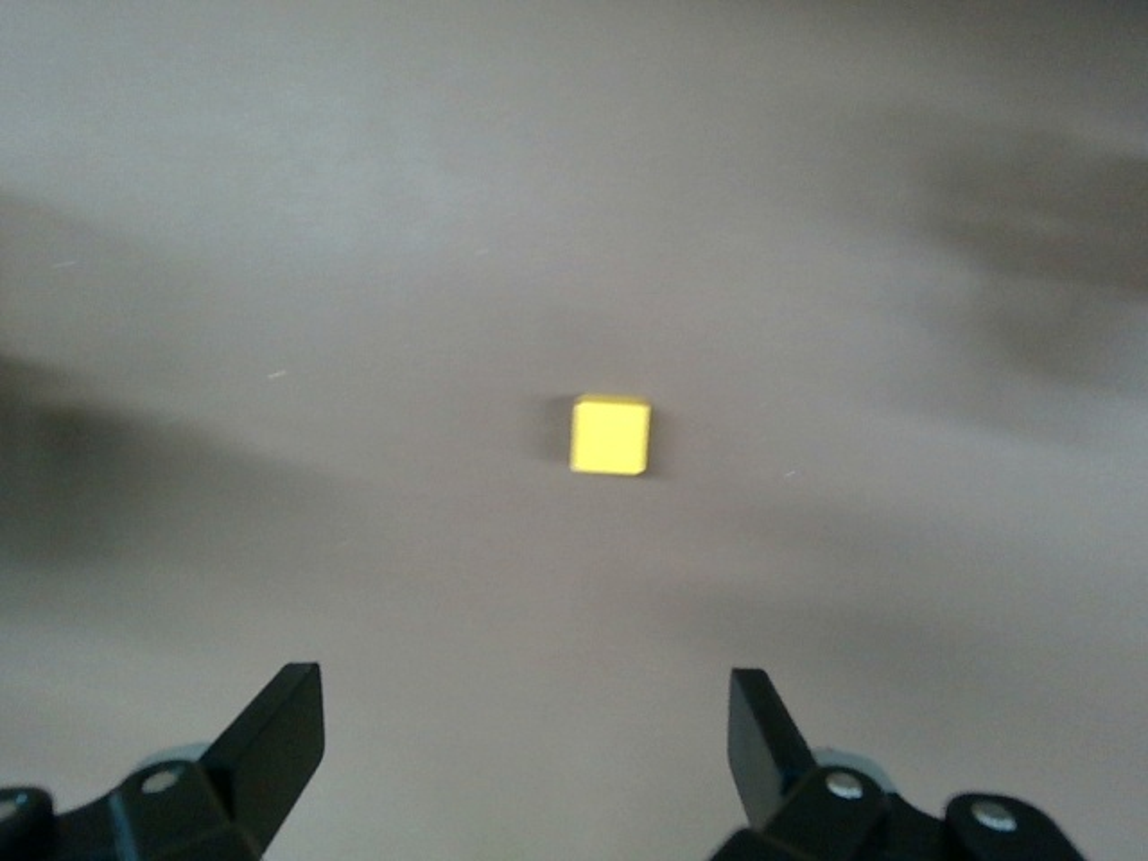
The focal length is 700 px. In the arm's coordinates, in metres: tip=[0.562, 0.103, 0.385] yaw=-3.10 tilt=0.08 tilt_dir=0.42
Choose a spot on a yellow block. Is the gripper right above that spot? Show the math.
Yellow block: pixel (612, 426)
Spot straight below the gripper: (594, 444)
Offset right in the picture ≈ 0.014 m
Offset up in the picture ≈ 0.013 m
Picture right, in the arm's axes = (cos(yaw), sin(yaw)) = (cos(-3.10), sin(-3.10)) = (-0.999, -0.042)
Picture up, in the arm's axes = (-sin(yaw), cos(yaw)) = (0.042, -0.999)
Move = offset right × picture right + offset up × picture up = 0.014 × (-0.999, -0.042) + 0.013 × (0.042, -0.999) = (-0.013, -0.014) m
Goal = tip + move = (0.562, 0.103) + (-0.013, -0.014) = (0.549, 0.089) m
Length of the move = √((-0.013)² + (-0.014)²) = 0.019 m
Lined up (within 0.02 m)? 0.019 < 0.02, so yes
